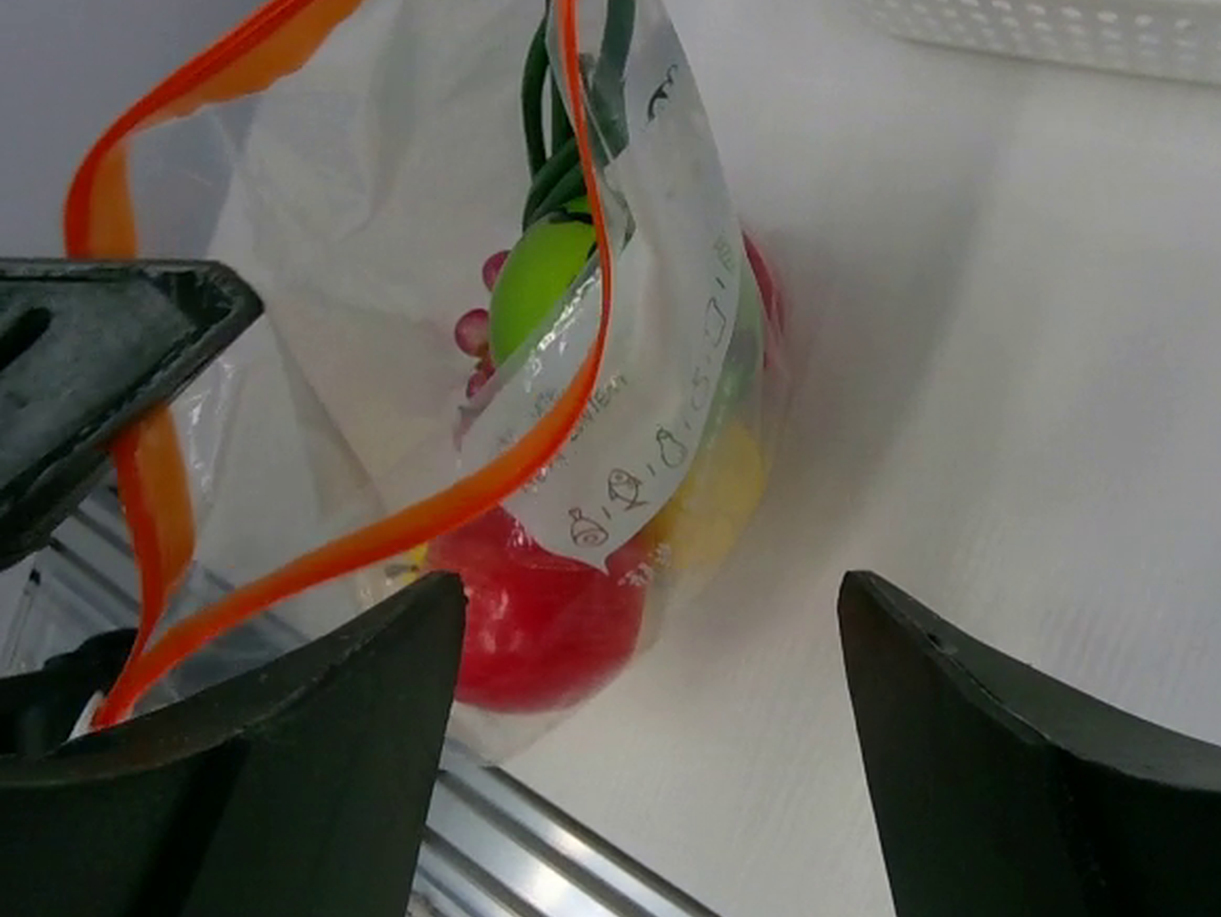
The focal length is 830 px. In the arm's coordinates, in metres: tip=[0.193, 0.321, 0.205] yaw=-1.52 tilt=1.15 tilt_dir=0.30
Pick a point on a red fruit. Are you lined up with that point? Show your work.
Red fruit: at (536, 605)
Going straight down, the gripper lands at: (897, 620)
Gap right in the image: about -0.070 m
Gap up in the image: about 0.001 m
Image right, in the arm's axes = (cos(yaw), sin(yaw)) = (cos(-1.52), sin(-1.52)) = (0.051, -0.999)
Image up, in the arm's axes = (-sin(yaw), cos(yaw)) = (0.999, 0.051)
Move = gap right * image right + gap up * image up = -0.070 * (0.051, -0.999) + 0.001 * (0.999, 0.051) = (-0.003, 0.070) m
New position = tip + move = (0.193, 0.321) + (-0.003, 0.070) = (0.190, 0.391) m
Length of the move = sqrt((-0.003)^2 + 0.070^2) = 0.070 m
Lined up (within 0.02 m)? 0.070 >= 0.02, so no
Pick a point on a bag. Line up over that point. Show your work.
Bag: at (651, 416)
Going straight down, the gripper lands at: (897, 620)
Gap right in the image: about -0.020 m
Gap up in the image: about 0.043 m
Image right, in the arm's axes = (cos(yaw), sin(yaw)) = (cos(-1.52), sin(-1.52)) = (0.051, -0.999)
Image up, in the arm's axes = (-sin(yaw), cos(yaw)) = (0.999, 0.051)
Move = gap right * image right + gap up * image up = -0.020 * (0.051, -0.999) + 0.043 * (0.999, 0.051) = (0.042, 0.022) m
New position = tip + move = (0.193, 0.321) + (0.042, 0.022) = (0.235, 0.343) m
Length of the move = sqrt(0.042^2 + 0.022^2) = 0.047 m
Lined up to begin with (within 0.02 m)? 0.047 >= 0.02, so no
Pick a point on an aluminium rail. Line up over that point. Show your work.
Aluminium rail: at (544, 888)
Going straight down, the gripper lands at: (897, 620)
Gap right in the image: about -0.165 m
Gap up in the image: about -0.118 m
Image right, in the arm's axes = (cos(yaw), sin(yaw)) = (cos(-1.52), sin(-1.52)) = (0.051, -0.999)
Image up, in the arm's axes = (-sin(yaw), cos(yaw)) = (0.999, 0.051)
Move = gap right * image right + gap up * image up = -0.165 * (0.051, -0.999) + (-0.118) * (0.999, 0.051) = (-0.126, 0.159) m
New position = tip + move = (0.193, 0.321) + (-0.126, 0.159) = (0.067, 0.480) m
Length of the move = sqrt((-0.126)^2 + 0.159^2) = 0.203 m
Lined up to begin with (within 0.02 m)? 0.203 >= 0.02, so no
